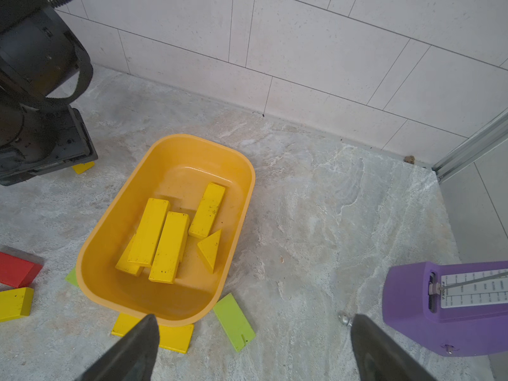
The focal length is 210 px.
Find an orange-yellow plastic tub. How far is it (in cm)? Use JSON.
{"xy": [186, 162], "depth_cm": 38.4}
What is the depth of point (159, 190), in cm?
35.8
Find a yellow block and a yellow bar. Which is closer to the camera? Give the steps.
Yellow block: pixel (175, 336), depth ≈ 25.9 cm
Yellow bar: pixel (156, 209), depth ≈ 31.4 cm
Depths: 25.9 < 31.4
Closer to the camera: yellow block
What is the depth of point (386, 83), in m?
0.422
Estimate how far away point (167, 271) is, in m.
0.276
